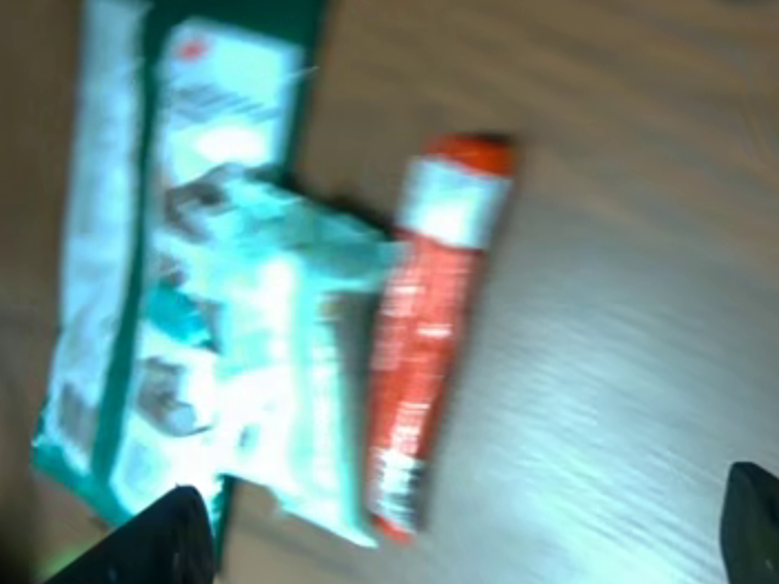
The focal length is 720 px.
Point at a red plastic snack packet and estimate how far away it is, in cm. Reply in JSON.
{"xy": [462, 174], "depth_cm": 24.3}
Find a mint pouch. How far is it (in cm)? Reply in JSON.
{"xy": [205, 1], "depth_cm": 29.0}
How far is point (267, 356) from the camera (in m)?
0.282
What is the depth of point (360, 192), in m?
0.276
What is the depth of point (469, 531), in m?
0.272
